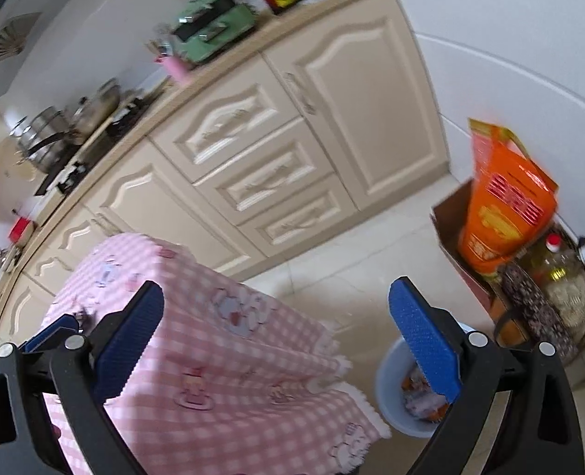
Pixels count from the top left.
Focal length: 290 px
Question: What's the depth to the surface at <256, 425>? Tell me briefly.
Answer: I'd estimate 251 mm.

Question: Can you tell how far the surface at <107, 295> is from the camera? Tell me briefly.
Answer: That's 351 mm.

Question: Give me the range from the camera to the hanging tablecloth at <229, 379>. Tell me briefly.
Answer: The hanging tablecloth at <229, 379> sits about 286 mm away.

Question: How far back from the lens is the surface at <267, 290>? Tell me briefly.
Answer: Maybe 1184 mm.

